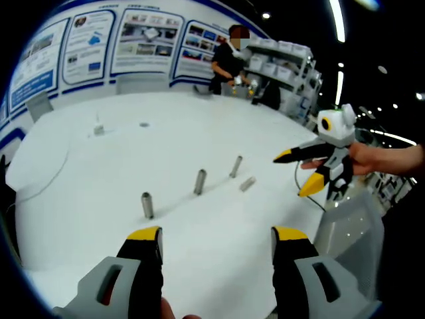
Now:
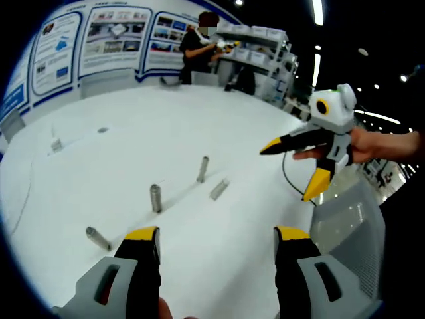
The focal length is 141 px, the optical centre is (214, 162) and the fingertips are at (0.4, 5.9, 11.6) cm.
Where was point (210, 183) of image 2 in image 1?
[240, 179]
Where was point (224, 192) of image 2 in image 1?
[250, 188]
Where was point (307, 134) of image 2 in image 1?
[314, 147]
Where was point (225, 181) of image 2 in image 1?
[252, 179]
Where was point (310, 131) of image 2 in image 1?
[316, 145]
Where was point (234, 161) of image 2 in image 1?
[260, 164]
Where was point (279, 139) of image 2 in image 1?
[290, 150]
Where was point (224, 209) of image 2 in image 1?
[249, 201]
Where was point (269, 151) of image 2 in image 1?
[280, 160]
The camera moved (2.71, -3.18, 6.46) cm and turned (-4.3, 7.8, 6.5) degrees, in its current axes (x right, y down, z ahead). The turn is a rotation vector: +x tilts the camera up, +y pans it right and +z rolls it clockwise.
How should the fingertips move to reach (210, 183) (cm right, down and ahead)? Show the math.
Same point in image 1: (240, 179)
Lens distortion: small
With the camera's turn undone = (240, 179) rotated by (4.3, -7.8, -6.5) degrees = (222, 166)
Parallax in y = 166 − 183 = -17 px
Pixels from centre = 166 − 162 = 4 px
Depth = (focal length × move down − pixels from centre × move ahead) ÷ parallax = (141 × (-3.18) − 4 × 6.46) ÷ (-17) = (-448.38 − 25.84) ÷ (-17) = -474.22 ÷ (-17) = 27.9 cm
Right of the camera = (x − centre x) × depth ÷ focal length = (210 − 214) × 27.9 ÷ 141 = -0.8 cm
Down from the camera = (y − centre y) × depth ÷ focal length = (183 − 162) × 27.9 ÷ 141 = 4.2 cm
Offset = (right, down, depth) − fingertips = (-0.8, 4.2, 27.9) − (0.4, 5.9, 11.6) = (-1.2, -1.7, 16.3) cm
Would the fingertips close on that exact spot? no
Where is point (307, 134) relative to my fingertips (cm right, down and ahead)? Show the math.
Same point in image 1: (314, 147)
Lens distortion: too large to triangulate
Depth ≈ 21.1 cm
Right of the camera ≈ 16.7 cm
Down from the camera ≈ -5.1 cm
Offset = (right, down, depth) − fingertips = (16.7, -5.1, 21.1) − (0.4, 5.9, 11.6) = (16.3, -11.0, 9.5) cm
Would the fingertips close on that exact spot? no
